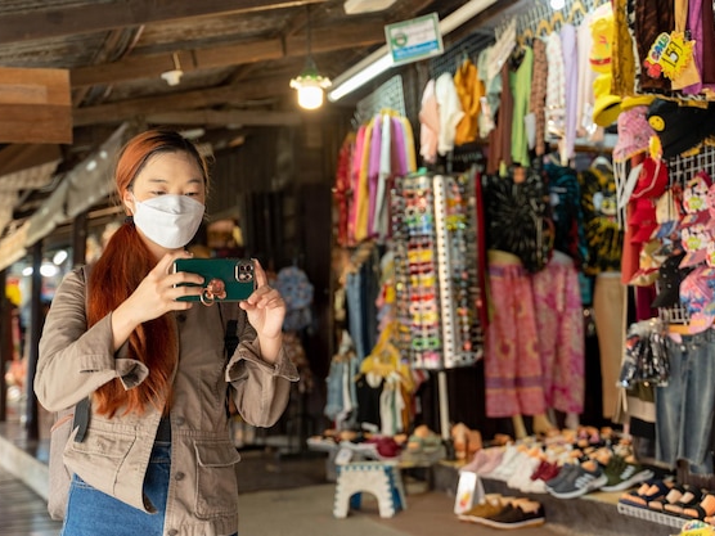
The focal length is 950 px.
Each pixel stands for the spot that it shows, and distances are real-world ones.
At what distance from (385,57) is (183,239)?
523cm

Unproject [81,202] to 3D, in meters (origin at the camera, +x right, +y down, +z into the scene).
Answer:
(-2.31, -0.55, 7.91)

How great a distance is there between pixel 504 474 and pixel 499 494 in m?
0.13

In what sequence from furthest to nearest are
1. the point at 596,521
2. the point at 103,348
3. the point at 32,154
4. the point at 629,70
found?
the point at 32,154 > the point at 596,521 > the point at 629,70 > the point at 103,348

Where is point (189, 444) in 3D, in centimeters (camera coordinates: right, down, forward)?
(-30, 32, 169)

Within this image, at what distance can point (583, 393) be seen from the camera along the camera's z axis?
687 centimetres

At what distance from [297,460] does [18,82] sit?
4.94 meters

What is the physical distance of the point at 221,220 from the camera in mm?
12044

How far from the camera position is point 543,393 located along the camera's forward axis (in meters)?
6.80

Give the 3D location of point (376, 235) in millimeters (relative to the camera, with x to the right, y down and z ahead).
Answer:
(148, -255, 7542)

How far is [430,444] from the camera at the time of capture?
266 inches

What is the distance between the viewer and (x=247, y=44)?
7.03 metres

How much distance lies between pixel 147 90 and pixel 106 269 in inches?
272

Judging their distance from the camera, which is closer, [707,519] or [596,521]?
[707,519]

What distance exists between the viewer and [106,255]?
5.83 ft

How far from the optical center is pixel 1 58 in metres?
6.28

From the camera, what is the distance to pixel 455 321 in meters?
6.39

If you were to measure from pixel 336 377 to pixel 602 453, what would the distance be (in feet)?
9.85

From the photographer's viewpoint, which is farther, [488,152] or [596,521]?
[488,152]

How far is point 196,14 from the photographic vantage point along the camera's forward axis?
535cm

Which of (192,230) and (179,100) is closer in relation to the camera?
(192,230)

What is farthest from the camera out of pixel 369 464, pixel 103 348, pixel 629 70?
pixel 369 464

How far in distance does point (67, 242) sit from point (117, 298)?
18380mm
